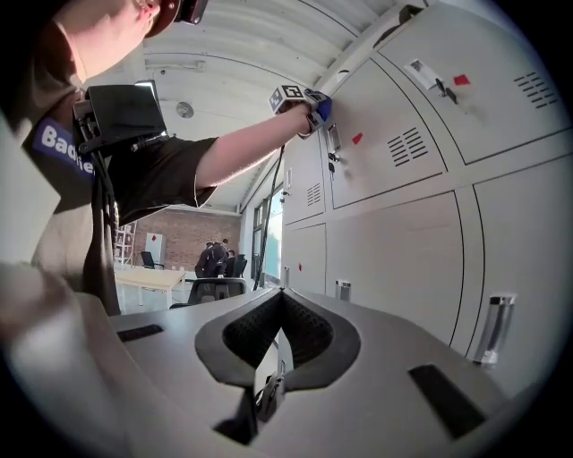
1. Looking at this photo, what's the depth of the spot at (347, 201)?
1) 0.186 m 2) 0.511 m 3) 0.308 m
3) 0.308 m
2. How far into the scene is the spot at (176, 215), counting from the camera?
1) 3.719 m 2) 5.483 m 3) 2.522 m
1) 3.719 m
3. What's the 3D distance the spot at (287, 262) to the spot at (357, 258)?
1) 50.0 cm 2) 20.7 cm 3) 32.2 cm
3) 32.2 cm
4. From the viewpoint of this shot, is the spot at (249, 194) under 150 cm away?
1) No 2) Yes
1) No
